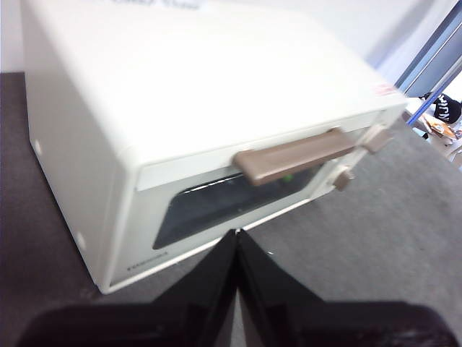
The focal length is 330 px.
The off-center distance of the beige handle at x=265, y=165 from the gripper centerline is 2.0 cm to the right.
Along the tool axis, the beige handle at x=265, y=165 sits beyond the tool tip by 12.3 cm.
